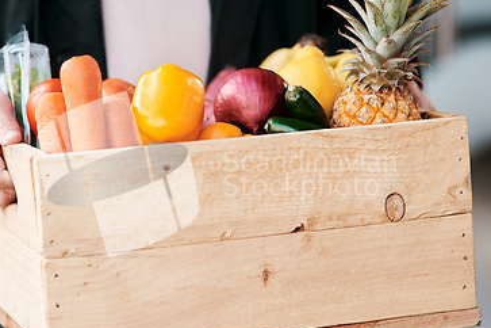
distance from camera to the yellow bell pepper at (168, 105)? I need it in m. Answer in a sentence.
The yellow bell pepper at (168, 105) sits about 1.27 m away.
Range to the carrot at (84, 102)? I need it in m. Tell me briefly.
1.27 m.
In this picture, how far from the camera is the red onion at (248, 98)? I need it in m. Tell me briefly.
Estimated at 1.33 m.
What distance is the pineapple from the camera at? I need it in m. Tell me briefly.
1.37 m or so.
